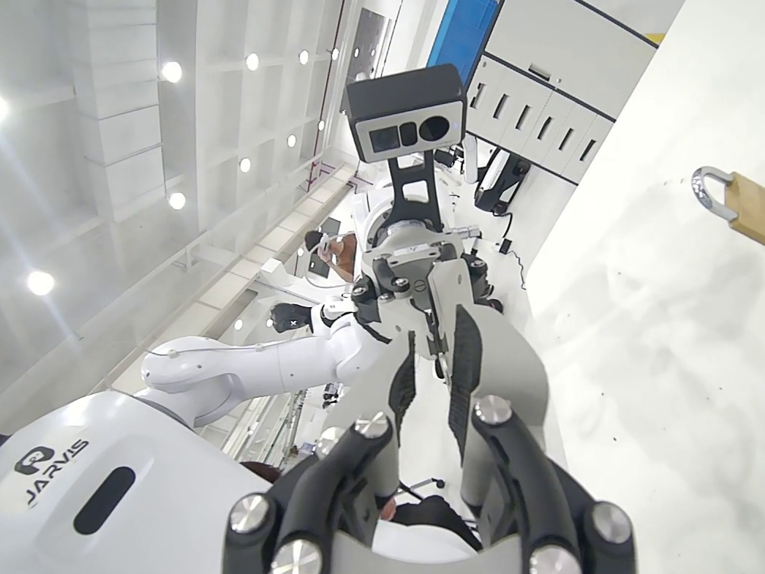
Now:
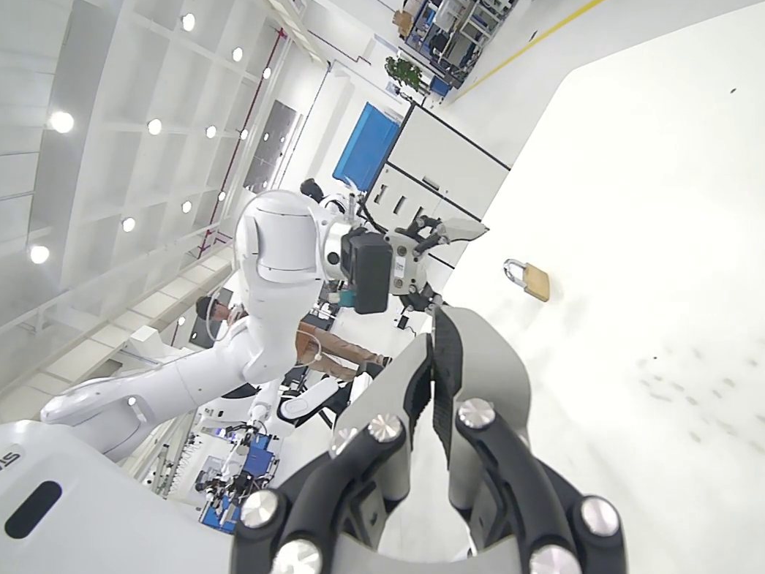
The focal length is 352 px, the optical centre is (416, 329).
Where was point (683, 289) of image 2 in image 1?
out of view
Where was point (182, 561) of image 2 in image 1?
hidden
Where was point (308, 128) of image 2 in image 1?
[398, 33]
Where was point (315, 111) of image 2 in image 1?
[404, 12]
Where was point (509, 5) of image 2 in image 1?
out of view
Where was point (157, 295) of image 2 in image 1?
[278, 230]
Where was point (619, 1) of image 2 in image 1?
out of view
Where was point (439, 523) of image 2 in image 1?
hidden
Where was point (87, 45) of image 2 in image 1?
out of view
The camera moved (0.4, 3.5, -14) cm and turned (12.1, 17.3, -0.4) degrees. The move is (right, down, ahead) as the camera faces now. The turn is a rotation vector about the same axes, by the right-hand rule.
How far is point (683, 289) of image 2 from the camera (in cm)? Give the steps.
In image 1: out of view, so can't triangulate
Estimated depth ~ 26.2 cm
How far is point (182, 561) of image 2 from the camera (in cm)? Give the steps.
In image 1: hidden, so can't triangulate
Estimated depth ~ 38.9 cm
